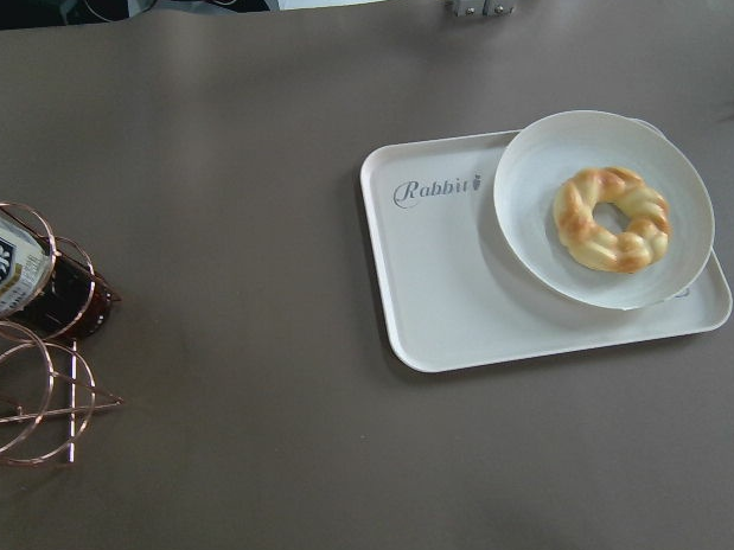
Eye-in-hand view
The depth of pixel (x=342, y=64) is 580mm.
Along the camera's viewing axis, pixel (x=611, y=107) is 567mm out.
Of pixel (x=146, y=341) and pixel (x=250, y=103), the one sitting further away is pixel (x=250, y=103).
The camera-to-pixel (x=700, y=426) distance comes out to 456mm.
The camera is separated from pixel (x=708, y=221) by 496mm.
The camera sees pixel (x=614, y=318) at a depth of 485mm.
